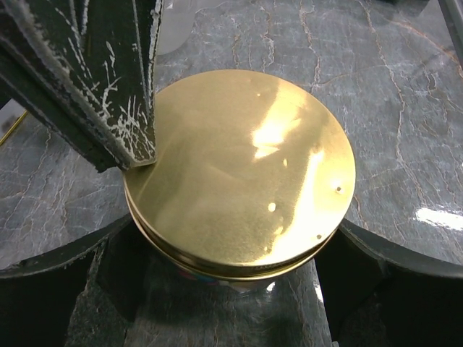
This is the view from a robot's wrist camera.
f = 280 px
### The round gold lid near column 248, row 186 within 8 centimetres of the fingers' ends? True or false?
true

